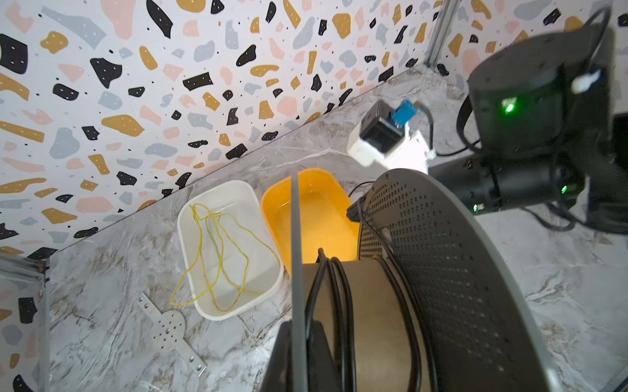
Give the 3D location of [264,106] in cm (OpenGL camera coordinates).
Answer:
(-12.4, 20.4, -57.3)

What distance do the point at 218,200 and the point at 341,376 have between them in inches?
18.58

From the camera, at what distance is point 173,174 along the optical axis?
557 millimetres

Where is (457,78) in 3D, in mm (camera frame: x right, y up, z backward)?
(438, 336, -744)

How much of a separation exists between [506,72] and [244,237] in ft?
1.512

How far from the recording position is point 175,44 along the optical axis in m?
0.395

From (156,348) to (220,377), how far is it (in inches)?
5.32

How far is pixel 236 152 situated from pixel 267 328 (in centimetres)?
41.4

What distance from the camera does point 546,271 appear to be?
433 millimetres

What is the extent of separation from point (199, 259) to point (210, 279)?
0.153 feet

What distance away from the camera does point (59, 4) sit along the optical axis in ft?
0.977

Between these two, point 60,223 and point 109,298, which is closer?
point 109,298

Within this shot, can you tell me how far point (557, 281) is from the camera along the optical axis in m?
0.424

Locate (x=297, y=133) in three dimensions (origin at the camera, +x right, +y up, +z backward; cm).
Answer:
(-4.7, 15.8, -63.8)

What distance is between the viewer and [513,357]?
0.068 meters

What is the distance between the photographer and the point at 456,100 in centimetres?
65.9

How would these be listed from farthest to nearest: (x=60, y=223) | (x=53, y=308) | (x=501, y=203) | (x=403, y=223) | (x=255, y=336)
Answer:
(x=60, y=223) > (x=53, y=308) > (x=255, y=336) > (x=501, y=203) > (x=403, y=223)

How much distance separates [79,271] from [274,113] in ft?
1.822

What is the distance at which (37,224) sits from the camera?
45.3cm

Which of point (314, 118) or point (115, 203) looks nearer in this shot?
point (115, 203)

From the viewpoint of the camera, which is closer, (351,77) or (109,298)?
(109,298)

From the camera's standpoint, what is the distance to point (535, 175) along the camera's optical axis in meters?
0.191

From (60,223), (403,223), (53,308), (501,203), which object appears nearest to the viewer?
(403,223)
